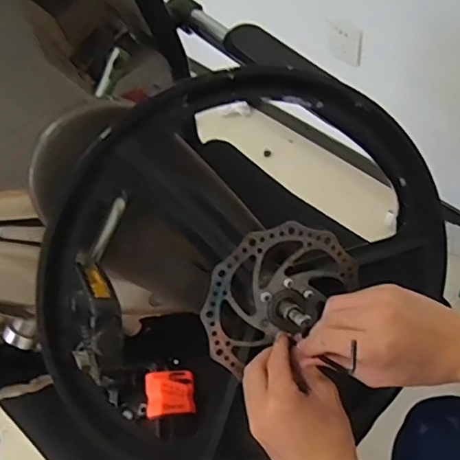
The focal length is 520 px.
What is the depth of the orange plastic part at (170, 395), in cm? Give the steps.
Edge pixels: (144, 391), (194, 391)
Physical span ≈ 5.8 cm
Span in the image = 194 - 144 = 50 px
Distance from the camera = focal length × physical span / span in the image = 520 × 5.8 / 50 = 60.3 cm
